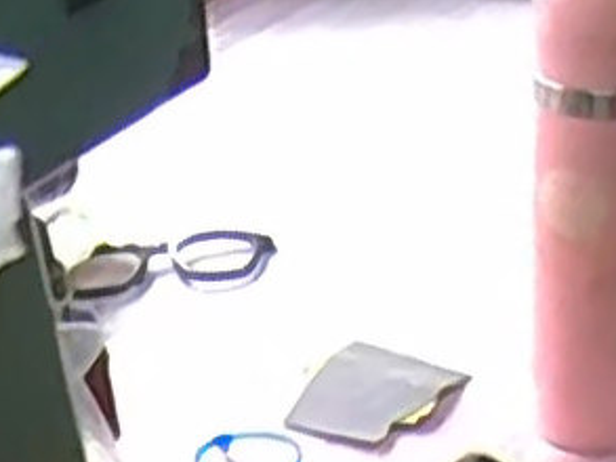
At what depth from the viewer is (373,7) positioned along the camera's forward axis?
49.04 inches

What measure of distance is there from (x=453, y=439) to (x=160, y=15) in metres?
0.42

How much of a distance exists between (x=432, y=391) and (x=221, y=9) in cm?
68.4

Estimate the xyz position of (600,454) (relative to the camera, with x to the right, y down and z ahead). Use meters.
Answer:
(0.142, 0.109, 0.652)

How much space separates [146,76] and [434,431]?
425mm

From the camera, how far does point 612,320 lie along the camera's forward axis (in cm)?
62.3

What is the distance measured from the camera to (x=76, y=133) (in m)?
0.26

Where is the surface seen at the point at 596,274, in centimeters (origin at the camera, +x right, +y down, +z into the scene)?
(13.0, 2.0, 61.3)

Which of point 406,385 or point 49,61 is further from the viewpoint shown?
point 406,385

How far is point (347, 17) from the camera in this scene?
1.26m

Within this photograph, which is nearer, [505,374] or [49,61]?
[49,61]

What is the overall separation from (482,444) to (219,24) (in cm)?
73.7

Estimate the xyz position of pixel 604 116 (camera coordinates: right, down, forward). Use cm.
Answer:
(12.5, -4.8, 57.7)

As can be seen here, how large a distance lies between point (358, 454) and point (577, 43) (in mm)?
229

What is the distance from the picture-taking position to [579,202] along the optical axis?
0.59 metres

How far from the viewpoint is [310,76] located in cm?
131.8

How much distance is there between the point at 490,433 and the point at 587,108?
17.7 centimetres

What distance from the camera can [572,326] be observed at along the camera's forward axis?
2.057 ft

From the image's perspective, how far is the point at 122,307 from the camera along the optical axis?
0.82 metres

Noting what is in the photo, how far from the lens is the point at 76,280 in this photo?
81.2cm
